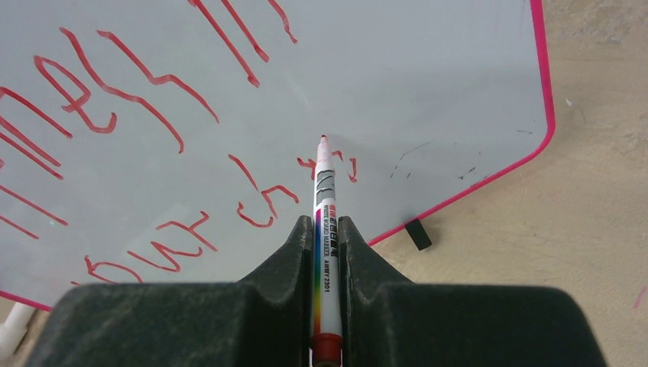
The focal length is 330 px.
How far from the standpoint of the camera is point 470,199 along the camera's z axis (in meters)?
0.293

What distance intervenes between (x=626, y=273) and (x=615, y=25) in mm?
216

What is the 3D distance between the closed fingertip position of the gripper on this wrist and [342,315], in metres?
0.050

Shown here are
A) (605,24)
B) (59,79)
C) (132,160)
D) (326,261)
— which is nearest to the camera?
(326,261)

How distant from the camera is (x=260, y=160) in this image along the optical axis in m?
0.215

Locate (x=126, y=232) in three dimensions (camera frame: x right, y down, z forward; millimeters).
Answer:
(-148, 32, 239)

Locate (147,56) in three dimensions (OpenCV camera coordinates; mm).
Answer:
(-91, -66, 165)

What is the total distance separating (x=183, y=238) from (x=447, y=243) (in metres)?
0.218

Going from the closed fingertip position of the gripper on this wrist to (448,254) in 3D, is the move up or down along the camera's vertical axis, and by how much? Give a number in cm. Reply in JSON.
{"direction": "down", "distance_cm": 3.1}

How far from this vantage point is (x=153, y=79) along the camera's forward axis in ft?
0.564

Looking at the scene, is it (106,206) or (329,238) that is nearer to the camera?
(329,238)

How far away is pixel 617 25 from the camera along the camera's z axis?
29.0 centimetres

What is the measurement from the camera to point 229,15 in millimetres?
157

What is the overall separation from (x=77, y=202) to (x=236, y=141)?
11.5 centimetres

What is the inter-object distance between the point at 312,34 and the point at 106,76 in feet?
0.355

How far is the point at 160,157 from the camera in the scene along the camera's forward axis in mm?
203

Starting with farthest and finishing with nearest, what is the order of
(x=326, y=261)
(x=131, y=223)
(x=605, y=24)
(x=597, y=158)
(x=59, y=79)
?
(x=605, y=24) > (x=597, y=158) > (x=131, y=223) > (x=59, y=79) > (x=326, y=261)

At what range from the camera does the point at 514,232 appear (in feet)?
0.887

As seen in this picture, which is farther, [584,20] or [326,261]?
[584,20]

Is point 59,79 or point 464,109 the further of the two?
point 464,109

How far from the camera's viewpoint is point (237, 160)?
21.3 centimetres

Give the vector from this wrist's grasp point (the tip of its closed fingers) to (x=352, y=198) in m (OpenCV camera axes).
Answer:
(0.019, -0.018, 0.102)

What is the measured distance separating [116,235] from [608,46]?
1.422 feet

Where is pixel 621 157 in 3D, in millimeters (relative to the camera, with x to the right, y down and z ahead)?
(229, -24, 257)

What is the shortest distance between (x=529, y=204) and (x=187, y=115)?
266 mm

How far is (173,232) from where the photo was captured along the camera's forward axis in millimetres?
245

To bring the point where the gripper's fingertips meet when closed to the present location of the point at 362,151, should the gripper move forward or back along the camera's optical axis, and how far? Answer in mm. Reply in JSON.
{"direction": "forward", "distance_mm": 73}
